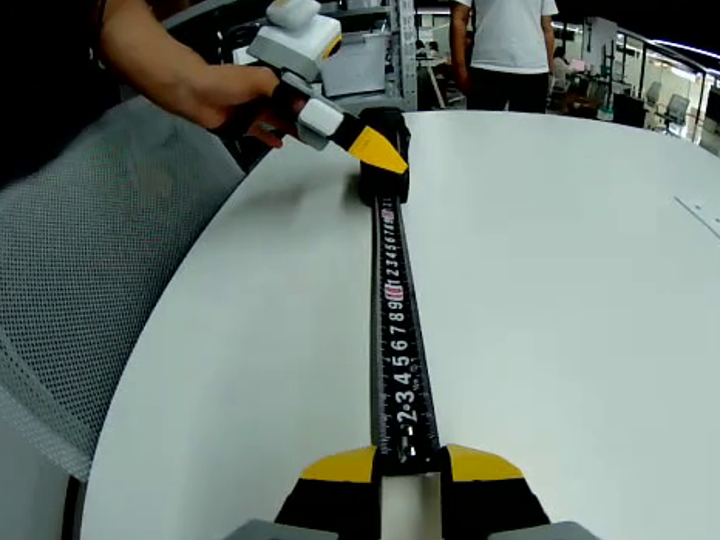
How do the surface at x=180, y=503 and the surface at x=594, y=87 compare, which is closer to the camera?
surface at x=180, y=503
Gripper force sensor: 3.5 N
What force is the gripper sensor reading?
3.5 N
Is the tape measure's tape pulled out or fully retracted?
Pulled out.
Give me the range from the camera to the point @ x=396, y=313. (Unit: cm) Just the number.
18.0
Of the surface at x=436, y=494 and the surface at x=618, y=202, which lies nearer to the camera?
surface at x=436, y=494
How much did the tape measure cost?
Can't tell from the photo.
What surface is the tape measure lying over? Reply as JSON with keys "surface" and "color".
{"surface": "table", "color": "white"}
